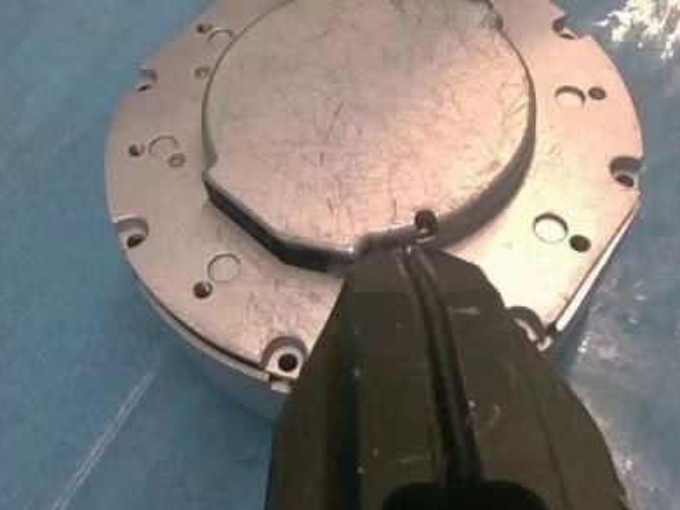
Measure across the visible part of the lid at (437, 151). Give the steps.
Physical size ≈ 9.6 cm
Edges: (114, 225), (632, 107)
Size in the image = √((632 − 114)² + (225 − 107)²) = 531 px
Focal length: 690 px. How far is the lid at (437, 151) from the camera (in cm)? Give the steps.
Distance = focal length × physical size ÷ size in the image = 690 × 9.6 ÷ 531 = 12.5 cm
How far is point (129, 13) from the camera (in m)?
0.214
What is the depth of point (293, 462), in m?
0.062
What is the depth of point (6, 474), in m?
0.133
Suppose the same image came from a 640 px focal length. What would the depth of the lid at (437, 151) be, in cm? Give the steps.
Distance = focal length × physical size ÷ size in the image = 640 × 9.6 ÷ 531 = 11.6 cm
